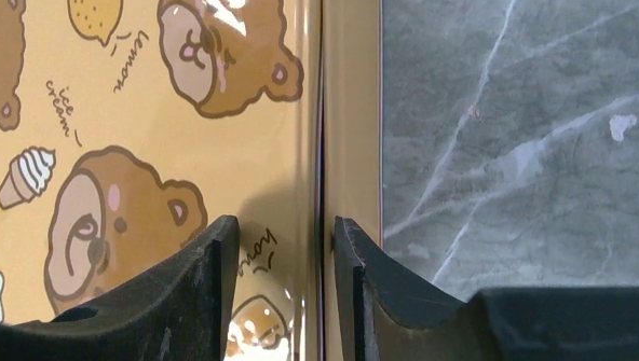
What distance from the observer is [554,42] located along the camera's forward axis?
0.17 meters

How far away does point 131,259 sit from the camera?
0.17m

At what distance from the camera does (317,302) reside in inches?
5.79

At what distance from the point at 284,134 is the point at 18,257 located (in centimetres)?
13.3

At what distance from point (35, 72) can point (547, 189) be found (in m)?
0.20

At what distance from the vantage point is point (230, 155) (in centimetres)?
15.0

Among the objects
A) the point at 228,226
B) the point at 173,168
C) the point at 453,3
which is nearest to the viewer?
the point at 228,226

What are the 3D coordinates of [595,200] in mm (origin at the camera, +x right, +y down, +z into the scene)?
(99, 7, 171)

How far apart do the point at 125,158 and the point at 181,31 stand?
1.97 inches

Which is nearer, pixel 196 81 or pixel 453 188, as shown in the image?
pixel 196 81

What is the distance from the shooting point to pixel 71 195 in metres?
0.18

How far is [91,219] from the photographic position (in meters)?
0.18

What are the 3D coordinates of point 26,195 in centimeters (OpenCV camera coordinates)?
(-12.1, 0.6, 18.9)

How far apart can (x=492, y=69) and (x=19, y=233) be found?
7.98 inches

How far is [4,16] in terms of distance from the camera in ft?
0.62

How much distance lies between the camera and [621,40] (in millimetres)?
164

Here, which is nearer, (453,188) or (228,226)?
(228,226)

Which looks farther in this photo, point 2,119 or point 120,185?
point 2,119

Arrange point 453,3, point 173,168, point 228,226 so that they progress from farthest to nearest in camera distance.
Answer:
point 453,3 → point 173,168 → point 228,226

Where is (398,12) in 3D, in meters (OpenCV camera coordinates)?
(0.033, -0.070, 0.193)

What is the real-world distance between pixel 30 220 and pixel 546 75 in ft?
0.69

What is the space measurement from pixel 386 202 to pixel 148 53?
0.365ft

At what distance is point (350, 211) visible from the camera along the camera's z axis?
165 mm
